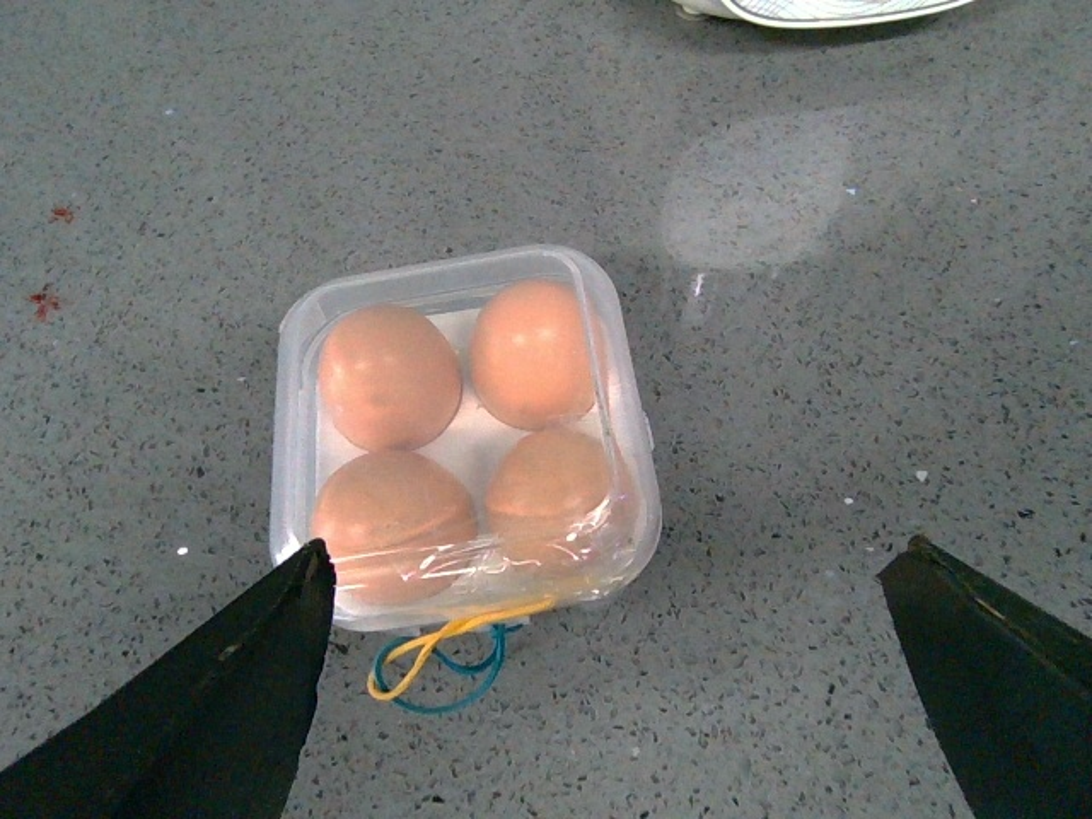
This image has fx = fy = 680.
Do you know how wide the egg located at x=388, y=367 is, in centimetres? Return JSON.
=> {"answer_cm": 4.0}
